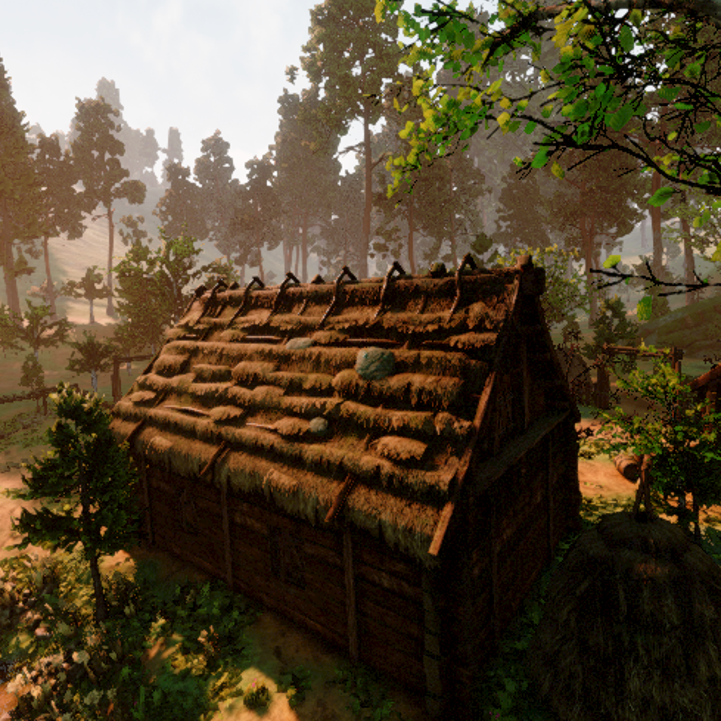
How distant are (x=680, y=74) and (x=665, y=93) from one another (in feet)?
218

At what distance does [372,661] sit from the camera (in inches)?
394

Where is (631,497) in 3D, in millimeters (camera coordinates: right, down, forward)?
(9181, 4608, 17564)

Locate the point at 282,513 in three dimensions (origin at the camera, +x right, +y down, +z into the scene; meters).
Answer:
(-1.85, 3.49, 11.03)

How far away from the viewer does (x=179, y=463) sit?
41.4ft

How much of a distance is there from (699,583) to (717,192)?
668cm

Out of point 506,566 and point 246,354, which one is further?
point 246,354

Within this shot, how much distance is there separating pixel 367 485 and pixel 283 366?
4.67 meters

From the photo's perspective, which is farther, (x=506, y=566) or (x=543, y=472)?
(x=543, y=472)

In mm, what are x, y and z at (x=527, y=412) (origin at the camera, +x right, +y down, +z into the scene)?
(4156, 1256, 12570)

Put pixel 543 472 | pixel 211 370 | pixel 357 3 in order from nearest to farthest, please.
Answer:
pixel 543 472, pixel 211 370, pixel 357 3

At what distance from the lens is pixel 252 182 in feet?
225

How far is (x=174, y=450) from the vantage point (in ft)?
41.7

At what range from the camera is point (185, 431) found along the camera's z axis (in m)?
13.1

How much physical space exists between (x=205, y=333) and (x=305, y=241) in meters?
63.8

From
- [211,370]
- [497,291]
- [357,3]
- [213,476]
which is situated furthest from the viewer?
[357,3]

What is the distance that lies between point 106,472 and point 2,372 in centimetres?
4358

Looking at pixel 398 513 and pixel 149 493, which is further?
pixel 149 493

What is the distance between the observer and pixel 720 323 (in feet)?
140

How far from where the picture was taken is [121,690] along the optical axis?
34.2 feet

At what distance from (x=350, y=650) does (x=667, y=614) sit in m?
5.84

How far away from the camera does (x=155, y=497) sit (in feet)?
47.4

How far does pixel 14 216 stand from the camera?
187 ft
